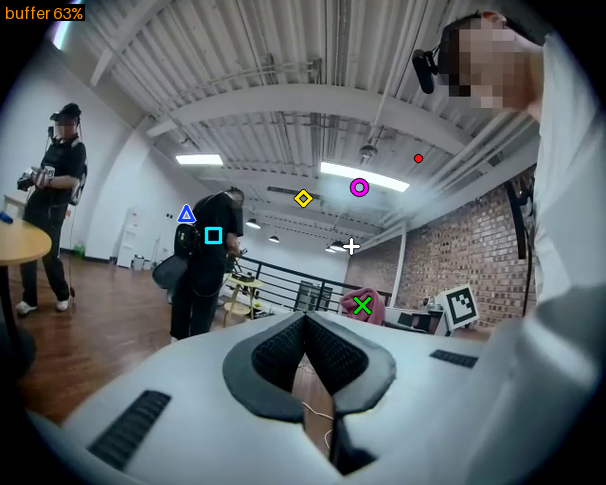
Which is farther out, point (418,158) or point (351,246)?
point (351,246)
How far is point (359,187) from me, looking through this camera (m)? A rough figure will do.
2.9
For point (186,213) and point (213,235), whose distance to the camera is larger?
point (186,213)
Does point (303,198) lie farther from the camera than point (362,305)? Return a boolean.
true
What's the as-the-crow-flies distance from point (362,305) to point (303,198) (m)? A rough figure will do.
3.4
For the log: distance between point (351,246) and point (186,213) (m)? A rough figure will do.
5.7
